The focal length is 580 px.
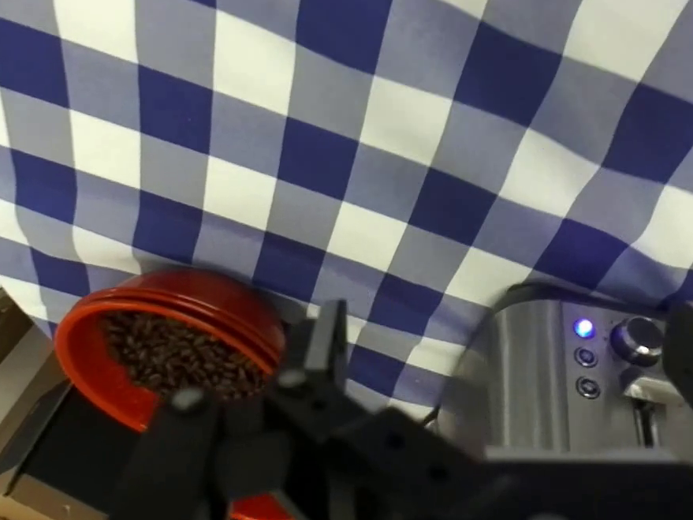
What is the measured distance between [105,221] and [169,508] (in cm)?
34.5

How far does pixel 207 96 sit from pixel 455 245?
0.533 feet

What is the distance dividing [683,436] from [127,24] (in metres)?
0.337

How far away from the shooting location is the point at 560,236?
1.056ft

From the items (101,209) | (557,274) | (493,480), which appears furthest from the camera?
(101,209)

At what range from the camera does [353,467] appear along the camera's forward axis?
0.301 feet

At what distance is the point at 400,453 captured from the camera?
0.088 metres

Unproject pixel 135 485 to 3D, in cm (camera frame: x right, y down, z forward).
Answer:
(-3.2, 3.4, 9.1)

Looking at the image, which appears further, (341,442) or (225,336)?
(225,336)

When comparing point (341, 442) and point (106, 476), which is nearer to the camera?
point (341, 442)

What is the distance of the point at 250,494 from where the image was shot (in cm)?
11.7

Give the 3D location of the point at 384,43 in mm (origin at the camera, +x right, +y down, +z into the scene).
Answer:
(18, -102, 271)

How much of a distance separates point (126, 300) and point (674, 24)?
321 millimetres

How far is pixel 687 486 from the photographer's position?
3.40 inches

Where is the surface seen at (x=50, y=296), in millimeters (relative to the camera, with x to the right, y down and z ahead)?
(-228, 28, 471)

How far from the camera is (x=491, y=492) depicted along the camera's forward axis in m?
0.078

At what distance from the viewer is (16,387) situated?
123.6cm

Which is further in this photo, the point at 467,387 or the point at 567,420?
the point at 467,387

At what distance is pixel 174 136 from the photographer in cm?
33.8

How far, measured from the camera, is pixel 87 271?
1.445 ft

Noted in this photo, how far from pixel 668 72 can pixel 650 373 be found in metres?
0.145

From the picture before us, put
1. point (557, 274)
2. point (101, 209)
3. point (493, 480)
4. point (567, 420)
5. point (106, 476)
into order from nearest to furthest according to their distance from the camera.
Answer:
1. point (493, 480)
2. point (567, 420)
3. point (557, 274)
4. point (101, 209)
5. point (106, 476)

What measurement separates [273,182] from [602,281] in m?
0.204
